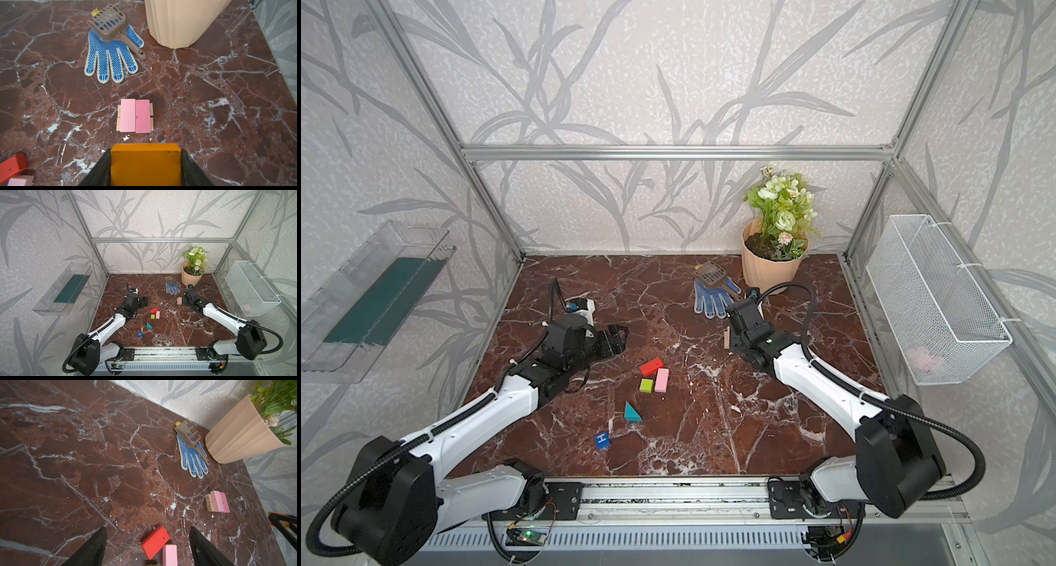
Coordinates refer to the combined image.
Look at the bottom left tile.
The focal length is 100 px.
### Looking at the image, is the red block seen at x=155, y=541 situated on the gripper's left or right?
Right

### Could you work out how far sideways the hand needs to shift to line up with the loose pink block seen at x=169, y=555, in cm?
Right 4.7 cm

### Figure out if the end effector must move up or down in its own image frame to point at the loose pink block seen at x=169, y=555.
Down

